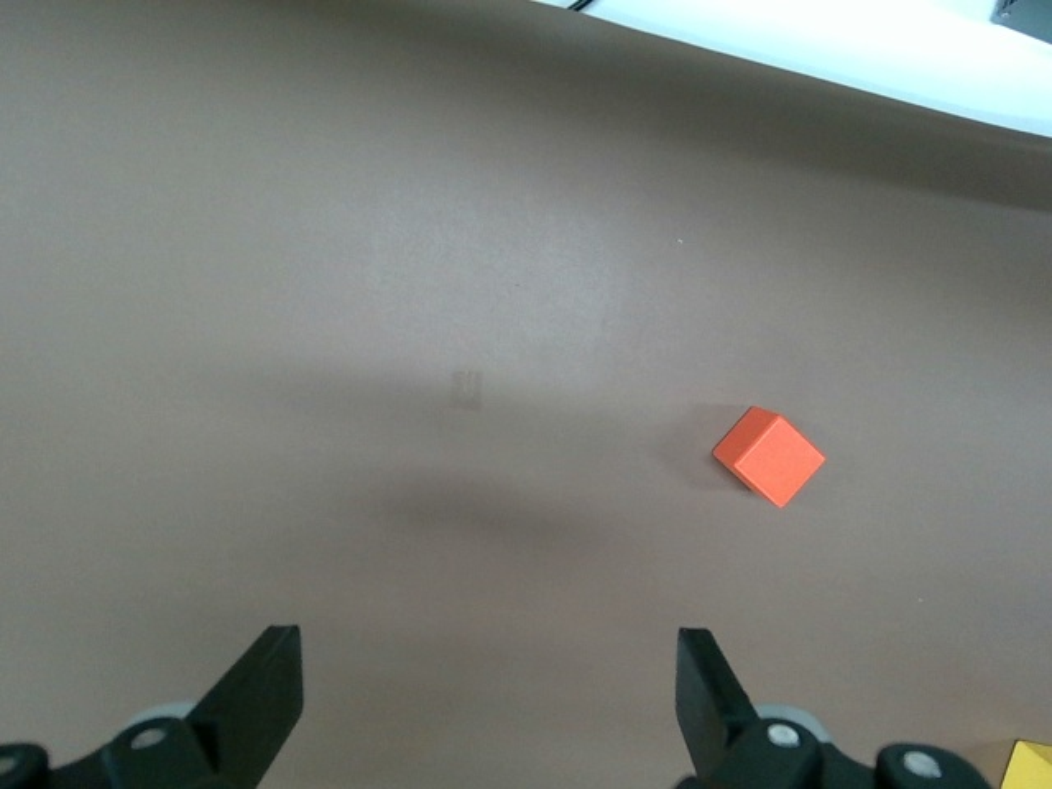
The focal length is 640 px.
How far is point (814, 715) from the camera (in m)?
0.532
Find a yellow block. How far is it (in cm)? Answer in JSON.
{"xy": [1024, 765], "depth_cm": 54.3}
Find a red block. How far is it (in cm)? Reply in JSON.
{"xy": [765, 451], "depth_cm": 45.2}
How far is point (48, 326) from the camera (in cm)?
45.7
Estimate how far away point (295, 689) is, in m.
0.148
